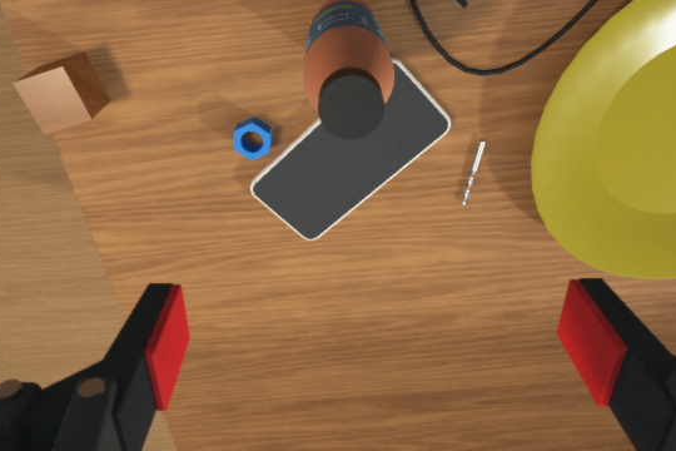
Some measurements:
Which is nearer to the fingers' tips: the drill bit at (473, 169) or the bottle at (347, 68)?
bottle

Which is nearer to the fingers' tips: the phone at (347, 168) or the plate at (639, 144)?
phone

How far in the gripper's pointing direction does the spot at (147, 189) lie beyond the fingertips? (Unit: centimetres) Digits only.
28.4

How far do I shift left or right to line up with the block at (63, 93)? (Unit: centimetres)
left: 18.1

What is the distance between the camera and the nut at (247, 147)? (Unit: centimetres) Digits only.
40.4

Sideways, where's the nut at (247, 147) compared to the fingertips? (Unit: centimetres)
left: 6.8

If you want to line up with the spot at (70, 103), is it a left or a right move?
left

